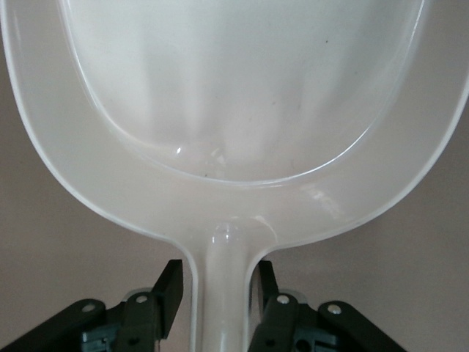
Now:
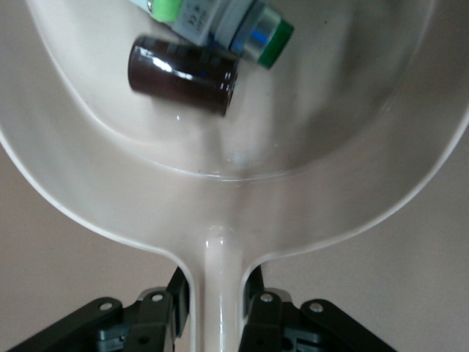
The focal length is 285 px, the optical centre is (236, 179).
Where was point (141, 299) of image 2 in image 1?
on the gripper
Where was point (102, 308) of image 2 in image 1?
on the gripper
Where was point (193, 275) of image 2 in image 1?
moved
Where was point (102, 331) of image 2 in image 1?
on the gripper
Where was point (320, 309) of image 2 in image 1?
on the gripper
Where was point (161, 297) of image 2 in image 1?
on the gripper
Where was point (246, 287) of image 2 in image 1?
on the gripper
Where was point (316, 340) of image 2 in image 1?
on the gripper
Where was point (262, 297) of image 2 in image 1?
on the gripper
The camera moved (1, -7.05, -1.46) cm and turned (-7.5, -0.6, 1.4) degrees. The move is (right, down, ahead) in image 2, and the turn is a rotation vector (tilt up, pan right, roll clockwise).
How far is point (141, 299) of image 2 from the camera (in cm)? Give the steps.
Match in image 1: it moves with the camera, so can't triangulate
Depth ~ 12.3 cm
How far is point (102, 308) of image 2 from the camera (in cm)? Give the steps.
Match in image 1: it moves with the camera, so can't triangulate
Depth ~ 10.8 cm
